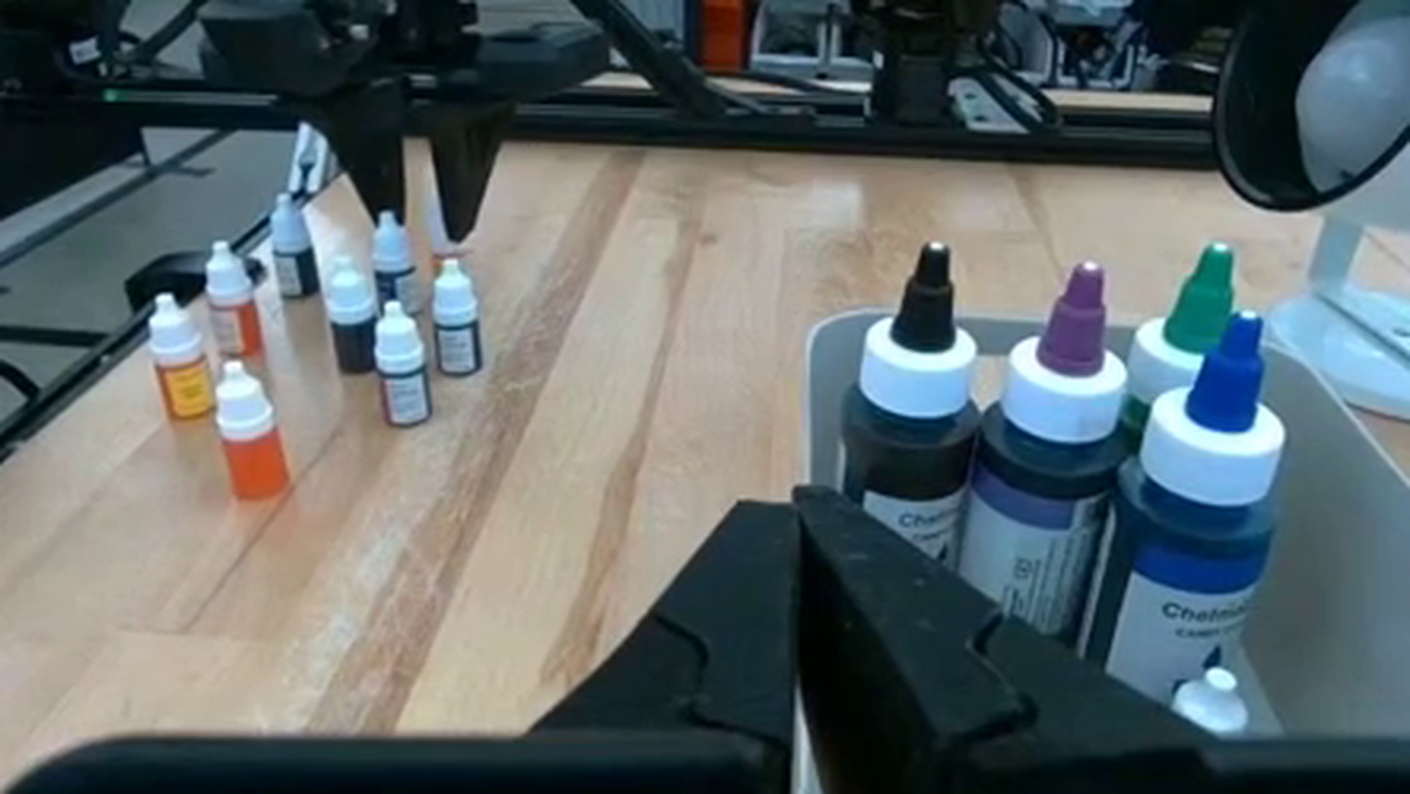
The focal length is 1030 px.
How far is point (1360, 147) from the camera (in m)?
0.379
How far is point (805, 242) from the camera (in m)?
0.553
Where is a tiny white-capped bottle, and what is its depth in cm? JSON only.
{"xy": [455, 309], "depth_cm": 41.4}
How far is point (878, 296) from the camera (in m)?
0.496
